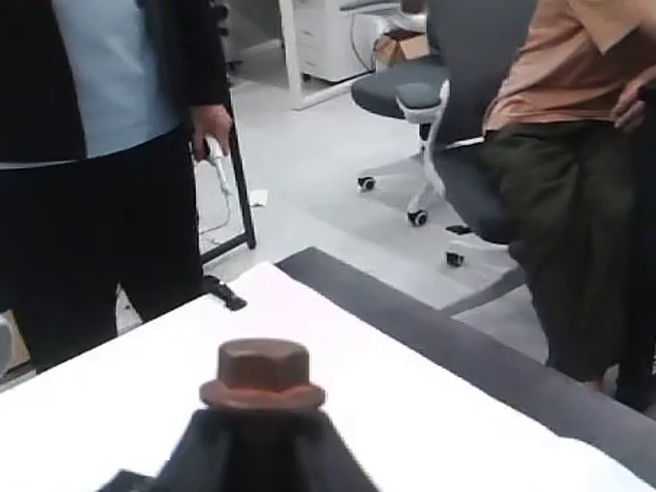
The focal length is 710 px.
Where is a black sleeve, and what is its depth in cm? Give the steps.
Pixel: (193, 29)
Endpoints: (175, 30), (215, 23)
Size in the image = sqrt((215 - 175)**2 + (30 - 23)**2) = 41 px
Physical size ~ 6.4 cm
Distance from the camera = focal length * physical size / size in the image = 710 * 6.4 / 41 = 110.8 cm
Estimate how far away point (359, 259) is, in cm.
224.2
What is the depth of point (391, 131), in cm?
311.9
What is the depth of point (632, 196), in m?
1.369
